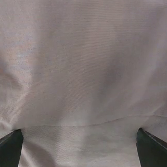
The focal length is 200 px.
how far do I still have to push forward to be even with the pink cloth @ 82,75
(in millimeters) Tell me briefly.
11 mm from the fingertips.

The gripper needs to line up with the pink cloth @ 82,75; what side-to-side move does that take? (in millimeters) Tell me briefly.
It comes to 3 mm to the right.

